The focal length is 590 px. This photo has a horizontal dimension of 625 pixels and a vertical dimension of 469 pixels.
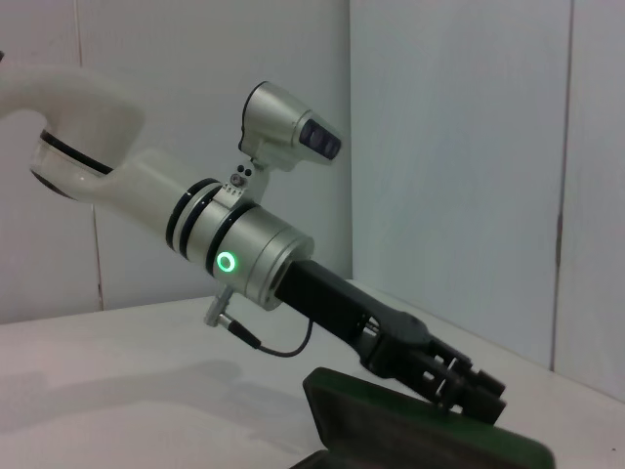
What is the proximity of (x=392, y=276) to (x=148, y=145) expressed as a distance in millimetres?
355

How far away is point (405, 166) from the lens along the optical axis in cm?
73.8

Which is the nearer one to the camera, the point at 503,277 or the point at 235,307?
the point at 503,277

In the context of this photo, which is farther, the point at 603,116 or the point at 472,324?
the point at 472,324

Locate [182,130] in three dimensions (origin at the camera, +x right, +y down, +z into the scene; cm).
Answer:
(-17.2, -13.3, 74.7)

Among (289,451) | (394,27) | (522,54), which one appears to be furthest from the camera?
(394,27)

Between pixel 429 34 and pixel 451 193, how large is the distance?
182 millimetres

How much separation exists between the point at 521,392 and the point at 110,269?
1.644ft

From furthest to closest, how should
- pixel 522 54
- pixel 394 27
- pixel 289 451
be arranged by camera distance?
pixel 394 27 → pixel 522 54 → pixel 289 451

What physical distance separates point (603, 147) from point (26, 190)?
601mm

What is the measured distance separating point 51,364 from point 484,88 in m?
0.510

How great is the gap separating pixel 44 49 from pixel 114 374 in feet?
1.210

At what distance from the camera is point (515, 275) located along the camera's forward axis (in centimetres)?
59.5

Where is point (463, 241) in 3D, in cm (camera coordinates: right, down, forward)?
(16.0, 0.6, 65.8)

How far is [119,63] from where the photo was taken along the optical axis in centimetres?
69.8

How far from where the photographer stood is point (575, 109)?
0.512 metres

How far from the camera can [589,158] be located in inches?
19.94

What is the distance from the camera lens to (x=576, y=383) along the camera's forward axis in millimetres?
556

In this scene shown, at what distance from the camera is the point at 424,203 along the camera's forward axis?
0.713 m

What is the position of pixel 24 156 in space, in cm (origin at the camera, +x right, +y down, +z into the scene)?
(-33.3, -9.0, 67.6)

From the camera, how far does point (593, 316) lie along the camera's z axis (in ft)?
1.722

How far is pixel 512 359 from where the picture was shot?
600mm

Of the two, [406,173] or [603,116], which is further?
[406,173]
